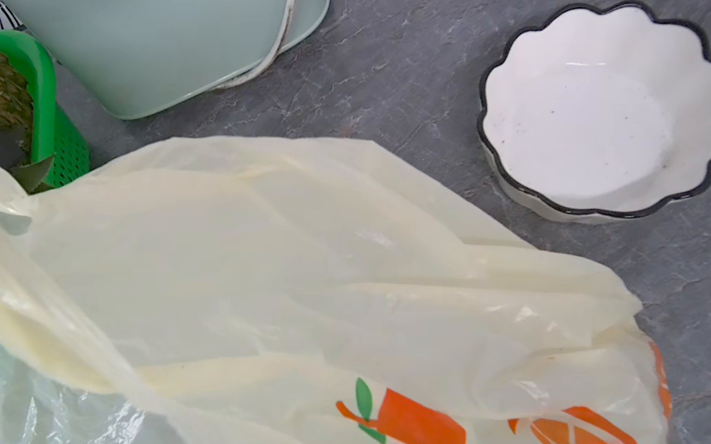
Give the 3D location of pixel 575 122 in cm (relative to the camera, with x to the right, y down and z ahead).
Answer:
(14.9, -6.2, 34.1)

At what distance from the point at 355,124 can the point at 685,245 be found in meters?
0.236

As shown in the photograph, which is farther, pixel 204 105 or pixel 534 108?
pixel 204 105

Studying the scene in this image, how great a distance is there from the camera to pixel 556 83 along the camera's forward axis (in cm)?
35.0

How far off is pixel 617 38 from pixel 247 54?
0.873ft

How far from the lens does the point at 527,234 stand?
1.068 feet

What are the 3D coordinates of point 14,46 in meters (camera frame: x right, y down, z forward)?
(-0.265, -0.127, 0.316)

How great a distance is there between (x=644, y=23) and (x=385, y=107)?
0.561ft

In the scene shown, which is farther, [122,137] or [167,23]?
[122,137]

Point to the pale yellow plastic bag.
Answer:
(287, 254)

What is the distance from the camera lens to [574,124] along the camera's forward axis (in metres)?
0.340

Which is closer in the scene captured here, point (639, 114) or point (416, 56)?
point (639, 114)

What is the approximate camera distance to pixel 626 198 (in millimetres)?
316

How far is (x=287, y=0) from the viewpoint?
1.091ft

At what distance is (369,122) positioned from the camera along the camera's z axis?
1.228ft

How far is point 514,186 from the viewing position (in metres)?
0.293

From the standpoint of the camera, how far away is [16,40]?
1.039 feet

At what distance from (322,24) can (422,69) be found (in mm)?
102
